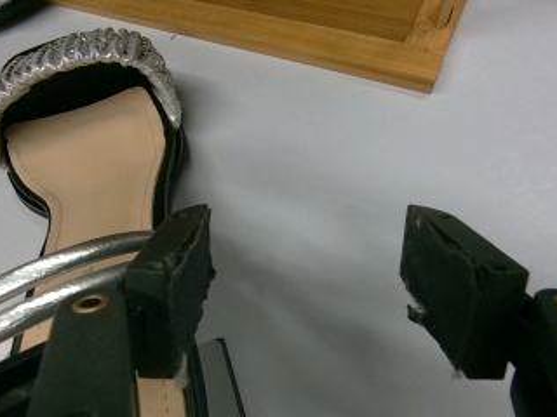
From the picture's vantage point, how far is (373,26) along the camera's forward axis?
0.670ft

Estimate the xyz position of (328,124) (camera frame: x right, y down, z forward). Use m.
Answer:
(0.024, -0.041, 0.185)

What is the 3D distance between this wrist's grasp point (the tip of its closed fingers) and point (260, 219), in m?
0.057

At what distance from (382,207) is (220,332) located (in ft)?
0.276

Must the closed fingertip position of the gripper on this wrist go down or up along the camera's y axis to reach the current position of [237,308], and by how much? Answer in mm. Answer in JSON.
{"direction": "down", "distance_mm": 33}

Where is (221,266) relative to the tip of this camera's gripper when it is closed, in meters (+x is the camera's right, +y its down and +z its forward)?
(-0.031, 0.018, 0.047)

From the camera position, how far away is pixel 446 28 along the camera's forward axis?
191mm

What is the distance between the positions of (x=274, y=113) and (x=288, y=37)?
4.6 centimetres

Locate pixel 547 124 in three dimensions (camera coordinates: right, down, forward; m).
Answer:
(0.120, -0.038, 0.169)

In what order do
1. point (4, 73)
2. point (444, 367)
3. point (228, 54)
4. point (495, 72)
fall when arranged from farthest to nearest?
point (228, 54) → point (495, 72) → point (4, 73) → point (444, 367)

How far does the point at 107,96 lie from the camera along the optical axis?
194 mm

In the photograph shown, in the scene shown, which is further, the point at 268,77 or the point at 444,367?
the point at 268,77

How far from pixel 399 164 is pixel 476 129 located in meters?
0.040

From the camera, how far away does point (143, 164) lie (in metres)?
0.162

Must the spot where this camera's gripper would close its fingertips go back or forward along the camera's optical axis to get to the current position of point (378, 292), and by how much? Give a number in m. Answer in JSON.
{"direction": "forward", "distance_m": 0.034}

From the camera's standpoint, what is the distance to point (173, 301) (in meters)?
0.069

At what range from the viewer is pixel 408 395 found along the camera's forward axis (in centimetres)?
13.0

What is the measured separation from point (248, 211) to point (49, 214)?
0.268ft

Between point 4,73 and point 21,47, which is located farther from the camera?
point 21,47

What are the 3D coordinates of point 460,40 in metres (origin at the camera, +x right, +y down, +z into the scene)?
(0.095, -0.088, 0.198)

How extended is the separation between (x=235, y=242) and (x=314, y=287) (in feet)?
0.128

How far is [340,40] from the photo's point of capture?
19.7 centimetres

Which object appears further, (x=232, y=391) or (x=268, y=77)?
(x=268, y=77)

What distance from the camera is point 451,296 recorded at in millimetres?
76

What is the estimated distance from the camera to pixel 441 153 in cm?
17.0

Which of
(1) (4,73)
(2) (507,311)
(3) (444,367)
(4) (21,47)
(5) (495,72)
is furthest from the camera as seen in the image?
(4) (21,47)

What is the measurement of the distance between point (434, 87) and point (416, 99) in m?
0.012
